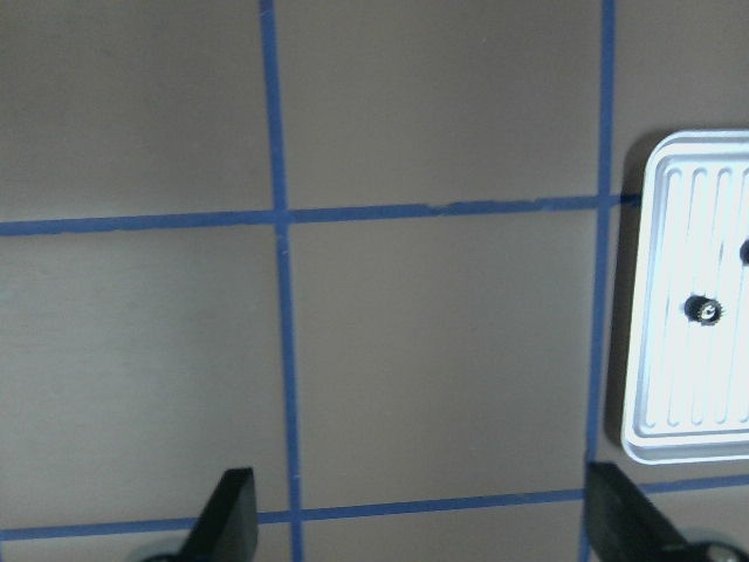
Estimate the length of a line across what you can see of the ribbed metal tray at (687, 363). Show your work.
Real span ≈ 26.6 cm
Edge pixels: (685, 131), (685, 461)
Span in the image = 461 - 131 = 330 px
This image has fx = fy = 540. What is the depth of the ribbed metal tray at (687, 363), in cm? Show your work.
Distance = focal length * real span / span in the image = 540 * 26.6 / 330 = 43.5 cm
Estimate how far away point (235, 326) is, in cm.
40.8
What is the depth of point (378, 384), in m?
0.42
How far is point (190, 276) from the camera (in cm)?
39.9
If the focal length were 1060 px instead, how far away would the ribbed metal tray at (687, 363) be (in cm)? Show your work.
Distance = focal length * real span / span in the image = 1060 * 26.6 / 330 = 85.4 cm
